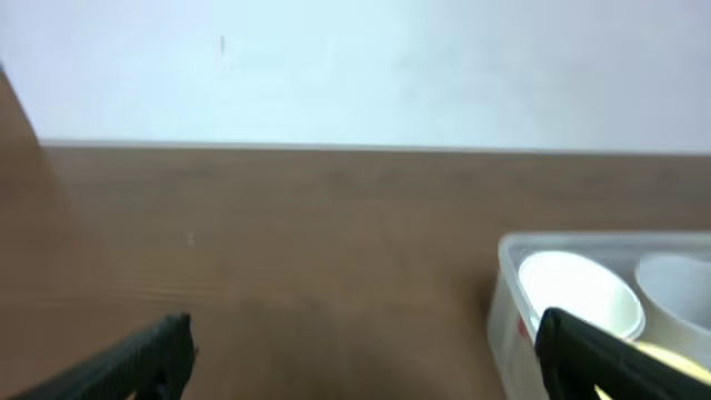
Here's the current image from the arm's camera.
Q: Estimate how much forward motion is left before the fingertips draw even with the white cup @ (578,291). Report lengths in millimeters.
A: 128 mm
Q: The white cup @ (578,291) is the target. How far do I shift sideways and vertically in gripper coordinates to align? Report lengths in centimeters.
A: 15.5 cm right and 9.6 cm down
